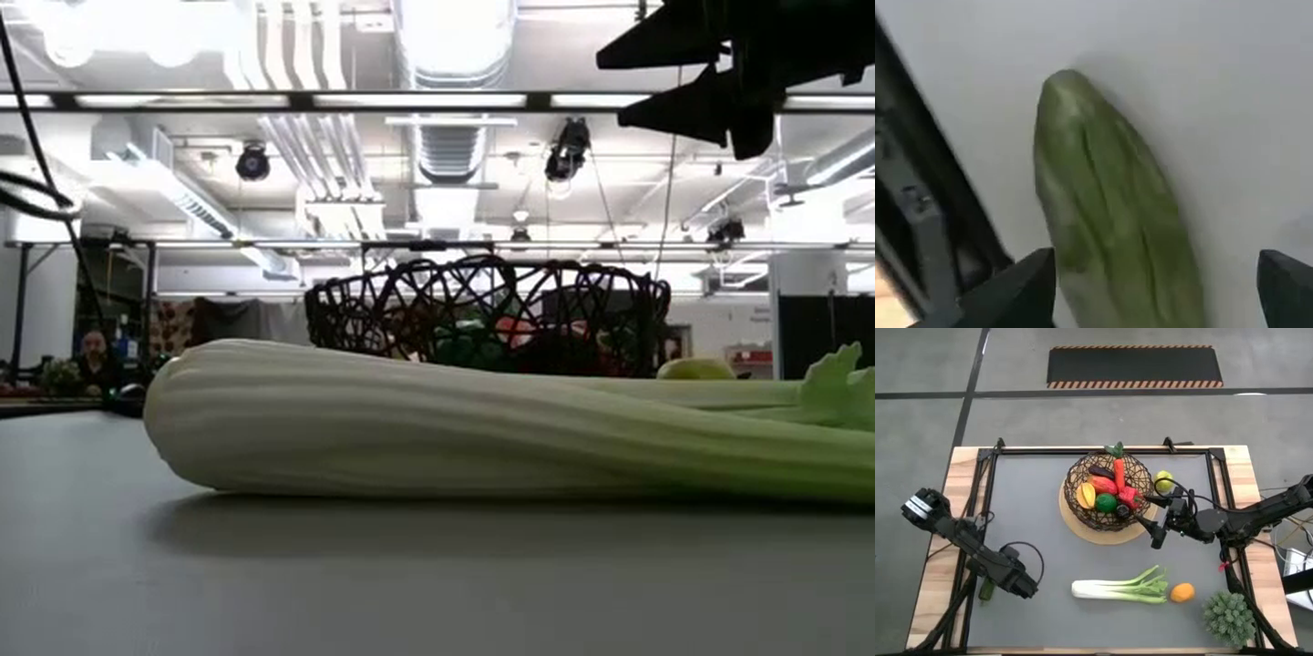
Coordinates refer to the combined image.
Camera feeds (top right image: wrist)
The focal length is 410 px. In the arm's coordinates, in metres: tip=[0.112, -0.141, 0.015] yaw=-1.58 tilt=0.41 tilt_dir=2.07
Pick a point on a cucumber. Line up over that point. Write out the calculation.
Cucumber: pixel (1117, 254)
Spot straight below the gripper: (1169, 243)
Error right in the picture ≈ -0.013 m
Error up in the picture ≈ -0.002 m
Picture right, in the arm's axes = (cos(yaw), sin(yaw)) = (cos(-1.58), sin(-1.58)) = (-0.009, -1.000)
Picture up, in the arm's axes = (-sin(yaw), cos(yaw)) = (1.000, -0.009)
Move = error right * picture right + error up * picture up = -0.013 * (-0.009, -1.000) + (-0.002) * (1.000, -0.009) = (-0.002, 0.013) m
Goal = tip + move = (0.112, -0.141) + (-0.002, 0.013) = (0.110, -0.128) m
Distance to move = sqrt((-0.002)^2 + 0.013^2) = 0.013 m
Already lined up (within 0.02 m)? 0.013 < 0.02, so yes
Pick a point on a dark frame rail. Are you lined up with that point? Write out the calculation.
Dark frame rail: pixel (901, 191)
Spot straight below the gripper: (1169, 243)
Error right in the picture ≈ -0.103 m
Error up in the picture ≈ -0.004 m
Picture right, in the arm's axes = (cos(yaw), sin(yaw)) = (cos(-1.58), sin(-1.58)) = (-0.009, -1.000)
Picture up, in the arm's axes = (-sin(yaw), cos(yaw)) = (1.000, -0.009)
Move = error right * picture right + error up * picture up = -0.103 * (-0.009, -1.000) + (-0.004) * (1.000, -0.009) = (-0.003, 0.103) m
Goal = tip + move = (0.112, -0.141) + (-0.003, 0.103) = (0.109, -0.038) m
Distance to move = sqrt((-0.003)^2 + 0.103^2) = 0.103 m
Lined up (within 0.02 m)? 0.103 >= 0.02, so no
